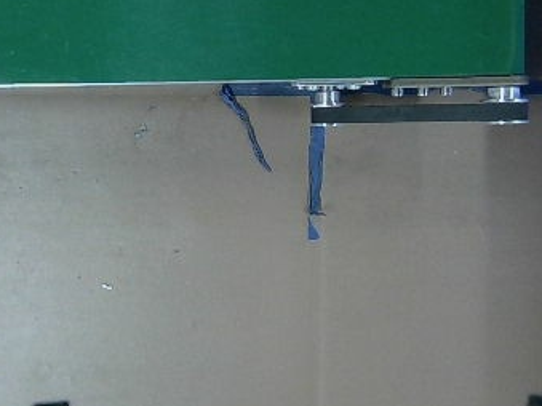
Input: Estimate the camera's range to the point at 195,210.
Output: around 49.9 cm
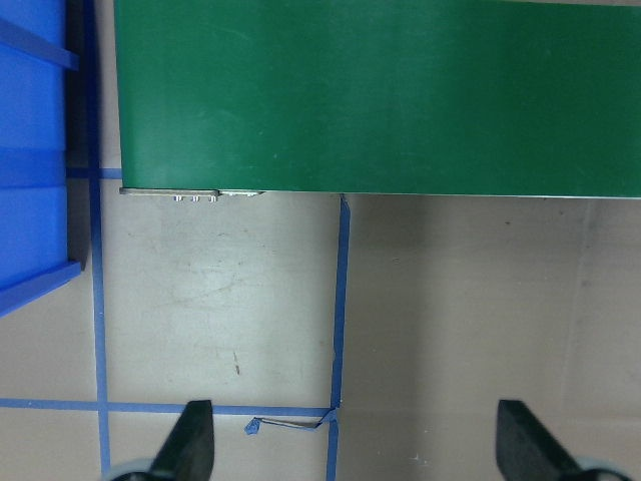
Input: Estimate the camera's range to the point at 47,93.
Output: around 38.7 cm
